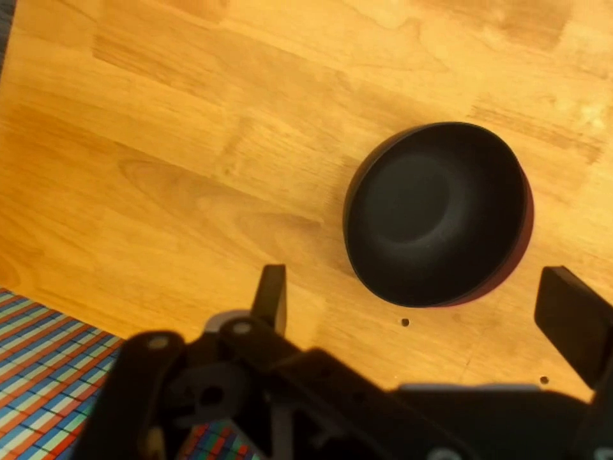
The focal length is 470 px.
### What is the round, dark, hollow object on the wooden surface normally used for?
Holding or serving food

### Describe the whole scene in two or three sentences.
A bowl with a black inside and a dark reddish outside sits on a light wooden surface. Black gripper parts reach in from the bottom and right edges, and a colorful woven-looking patterned material is visible at the lower left.

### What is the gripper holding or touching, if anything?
Nothing that can be seen

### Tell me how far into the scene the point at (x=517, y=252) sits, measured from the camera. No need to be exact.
17 inches.

